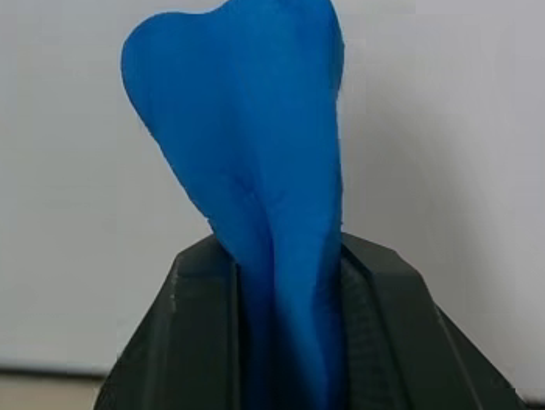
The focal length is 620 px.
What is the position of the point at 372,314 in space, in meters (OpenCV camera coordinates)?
(0.011, 0.013, 0.073)

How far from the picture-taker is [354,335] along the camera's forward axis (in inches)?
3.06

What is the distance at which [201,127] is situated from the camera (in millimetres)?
88

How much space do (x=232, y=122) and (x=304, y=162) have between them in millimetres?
12

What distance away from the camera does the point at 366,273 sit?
8.0 cm

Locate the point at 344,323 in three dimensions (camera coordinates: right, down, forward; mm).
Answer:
(9, 15, 81)

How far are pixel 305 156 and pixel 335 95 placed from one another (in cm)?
1.3

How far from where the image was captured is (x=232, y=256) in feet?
0.27

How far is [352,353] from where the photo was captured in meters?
0.08

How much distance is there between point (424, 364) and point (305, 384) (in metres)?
0.02

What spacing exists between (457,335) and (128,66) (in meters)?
0.06

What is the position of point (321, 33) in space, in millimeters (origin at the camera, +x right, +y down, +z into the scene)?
(7, -25, 91)

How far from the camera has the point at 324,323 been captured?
0.263ft

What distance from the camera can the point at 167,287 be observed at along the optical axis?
0.08 metres

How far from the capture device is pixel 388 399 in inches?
2.63

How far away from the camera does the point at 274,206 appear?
8.3 cm

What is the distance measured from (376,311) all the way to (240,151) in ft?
0.09
